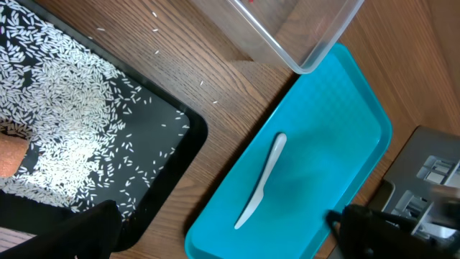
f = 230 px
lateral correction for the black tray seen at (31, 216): Left.
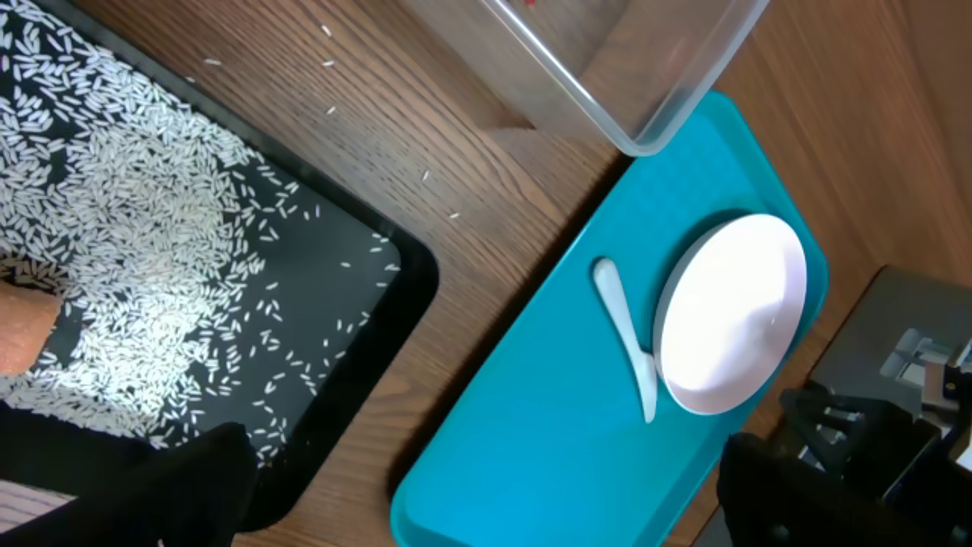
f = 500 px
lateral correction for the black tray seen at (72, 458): Left.
